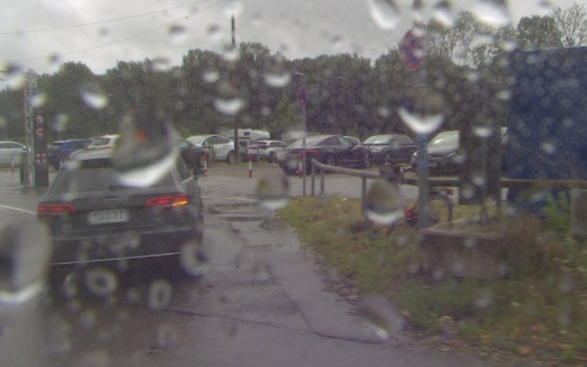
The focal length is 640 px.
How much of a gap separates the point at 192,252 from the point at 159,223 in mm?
439

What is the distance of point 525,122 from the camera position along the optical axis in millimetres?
8130

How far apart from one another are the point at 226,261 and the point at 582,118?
4710 millimetres

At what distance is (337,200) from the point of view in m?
12.8

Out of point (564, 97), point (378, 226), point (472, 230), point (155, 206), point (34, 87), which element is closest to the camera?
point (472, 230)

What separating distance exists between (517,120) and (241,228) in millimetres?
4734

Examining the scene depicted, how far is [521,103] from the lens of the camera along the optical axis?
813cm

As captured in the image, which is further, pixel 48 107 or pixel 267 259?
pixel 48 107

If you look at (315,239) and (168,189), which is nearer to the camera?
(168,189)

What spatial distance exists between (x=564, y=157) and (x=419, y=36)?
284cm

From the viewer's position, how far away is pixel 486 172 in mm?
6571

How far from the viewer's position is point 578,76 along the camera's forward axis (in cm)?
770

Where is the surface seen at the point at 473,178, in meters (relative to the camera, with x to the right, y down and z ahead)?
(1.88, -0.05, 6.52)

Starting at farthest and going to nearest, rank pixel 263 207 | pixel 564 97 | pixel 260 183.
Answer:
1. pixel 260 183
2. pixel 263 207
3. pixel 564 97

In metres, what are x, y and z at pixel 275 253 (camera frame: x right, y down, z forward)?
(-0.21, 0.88, 8.51)

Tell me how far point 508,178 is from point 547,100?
109 cm

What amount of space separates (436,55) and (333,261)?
8.34 ft

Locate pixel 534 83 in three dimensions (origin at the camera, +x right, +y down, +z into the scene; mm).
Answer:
(3126, -1241, 8029)

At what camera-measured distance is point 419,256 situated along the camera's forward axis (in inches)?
240

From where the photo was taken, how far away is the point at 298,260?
786 cm

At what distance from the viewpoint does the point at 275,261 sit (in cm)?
792

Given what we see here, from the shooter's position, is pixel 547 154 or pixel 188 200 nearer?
pixel 188 200

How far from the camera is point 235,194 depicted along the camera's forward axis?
54.6 ft
